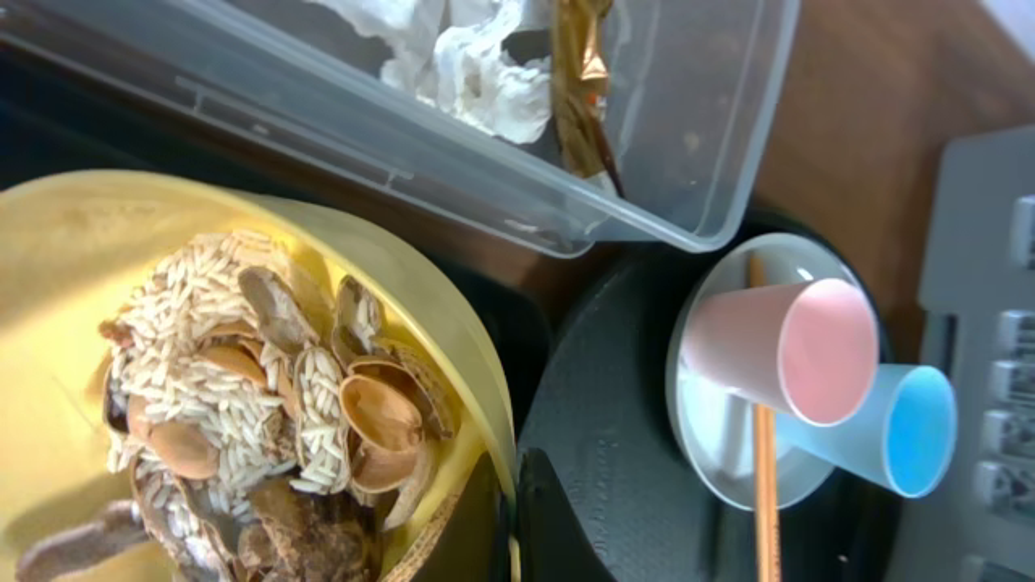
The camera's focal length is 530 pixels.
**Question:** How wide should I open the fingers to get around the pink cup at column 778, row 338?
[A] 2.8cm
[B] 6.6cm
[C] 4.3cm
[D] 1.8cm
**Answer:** B

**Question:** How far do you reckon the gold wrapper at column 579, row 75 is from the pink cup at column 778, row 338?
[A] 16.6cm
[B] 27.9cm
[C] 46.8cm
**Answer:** A

